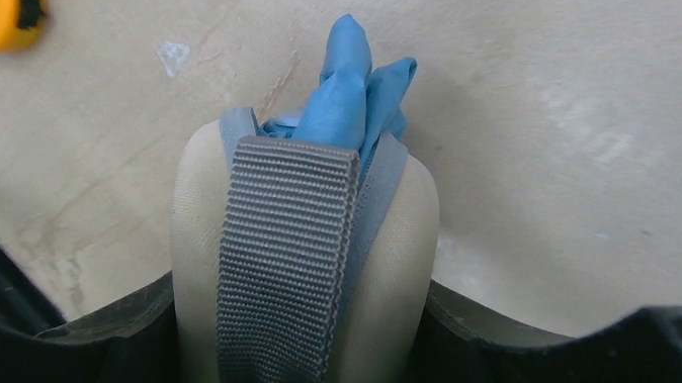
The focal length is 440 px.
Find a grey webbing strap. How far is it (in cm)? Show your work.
Position in the image: (294, 178)
Opposite edges: (221, 256), (343, 273)
Size in pixels = √((343 - 221)² + (273 - 256)²) = 123 px
Physical size ≈ 2.3 cm
Distance = focal length × physical size / size in pixels = 440 × 2.3 / 123 = 8.2 cm
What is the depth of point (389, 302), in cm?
8.4
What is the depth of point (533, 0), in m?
0.151
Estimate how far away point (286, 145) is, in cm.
8.3
